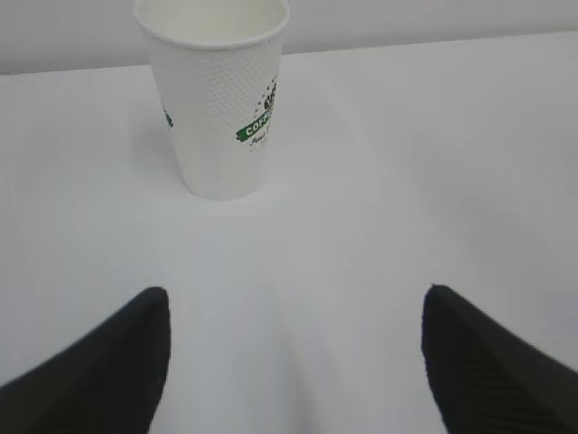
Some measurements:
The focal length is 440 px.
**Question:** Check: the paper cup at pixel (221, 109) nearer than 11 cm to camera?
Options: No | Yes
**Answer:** No

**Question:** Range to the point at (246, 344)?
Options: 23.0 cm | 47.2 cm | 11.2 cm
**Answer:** 23.0 cm

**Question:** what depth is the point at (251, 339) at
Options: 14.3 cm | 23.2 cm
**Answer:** 23.2 cm

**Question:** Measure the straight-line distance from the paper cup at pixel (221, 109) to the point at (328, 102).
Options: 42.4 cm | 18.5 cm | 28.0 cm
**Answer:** 18.5 cm

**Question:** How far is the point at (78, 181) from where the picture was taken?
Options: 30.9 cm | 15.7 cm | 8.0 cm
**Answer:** 30.9 cm

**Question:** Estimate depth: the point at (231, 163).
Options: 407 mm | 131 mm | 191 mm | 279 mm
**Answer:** 279 mm

